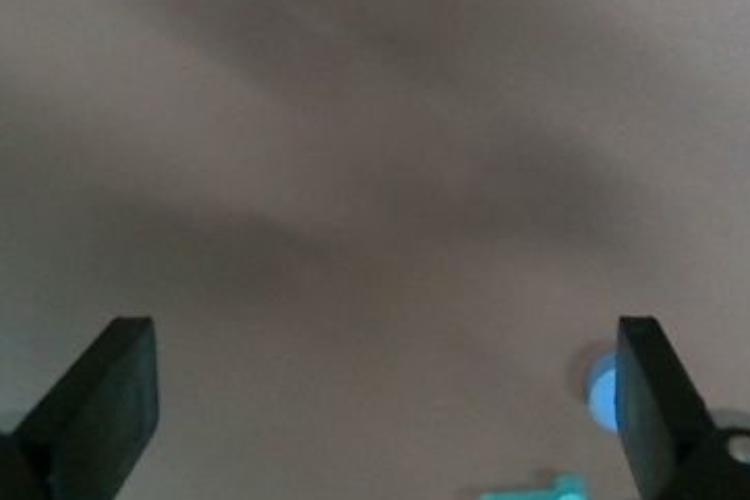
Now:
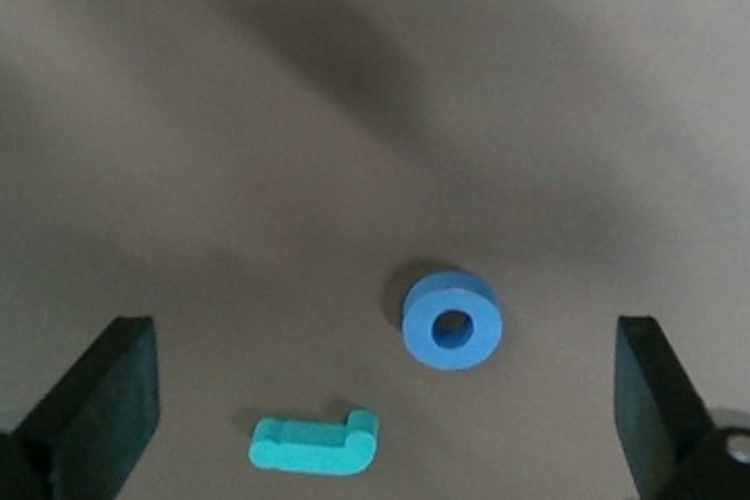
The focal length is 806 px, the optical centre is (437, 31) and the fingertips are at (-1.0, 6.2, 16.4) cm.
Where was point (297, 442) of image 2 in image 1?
out of view
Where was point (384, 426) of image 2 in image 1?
[589, 486]
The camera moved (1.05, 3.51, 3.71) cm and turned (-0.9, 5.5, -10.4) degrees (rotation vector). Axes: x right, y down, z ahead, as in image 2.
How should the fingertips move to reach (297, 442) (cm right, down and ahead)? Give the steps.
Match in image 1: out of view, so can't triangulate
Depth by eye ≈ 20.8 cm
Right of the camera = (x − centre x) × depth / focal length = (297 − 437) × 20.8 / 806 = -3.6 cm
Down from the camera = (y − centre y) × depth / focal length = (442 − 31) × 20.8 / 806 = 10.6 cm
From the fingertips = (right, down, depth) − fingertips = (-3.6, 10.6, 20.8) − (-1.0, 6.2, 16.4) = (-2.6, 4.4, 4.4) cm
Between the fingers? no
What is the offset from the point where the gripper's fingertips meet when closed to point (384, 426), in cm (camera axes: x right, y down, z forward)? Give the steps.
Match in image 1: (589, 486)
Lens distortion: small
Corrected for the turn = (589, 486) rotated by (0.9, -5.5, 10.4) degrees = (428, 478)
Disparity in y = 478 − 426 = 52 px
Pixels from centre = 478 − 31 = 447 px
Depth = (focal length × move down − pixels from centre × move ahead) / disparity = (806 × 3.51 − 447 × 3.71) / 52 = (2829.06 − 1658.37) / 52 = 1170.69 / 52 = 22.5 cm
Right of the camera = (x − centre x) × depth / focal length = (384 − 437) × 22.5 / 806 = -1.5 cm
Down from the camera = (y − centre y) × depth / focal length = (426 − 31) × 22.5 / 806 = 11.0 cm
From the fingertips = (right, down, depth) − fingertips = (-1.5, 11.0, 22.5) − (-1.0, 6.2, 16.4) = (-0.5, 4.8, 6.1) cm
Between the fingers? no
